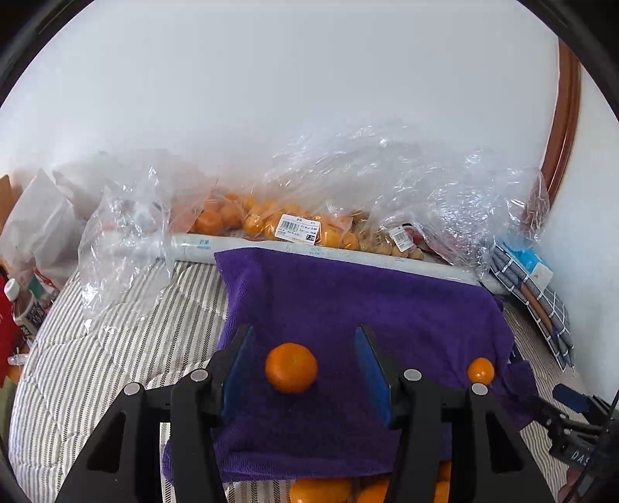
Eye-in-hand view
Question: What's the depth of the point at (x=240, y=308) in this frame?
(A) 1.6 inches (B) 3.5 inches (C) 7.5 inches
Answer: C

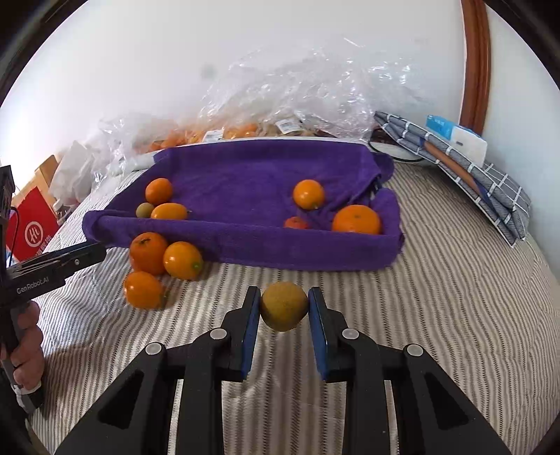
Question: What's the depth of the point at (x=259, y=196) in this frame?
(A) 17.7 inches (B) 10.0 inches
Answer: B

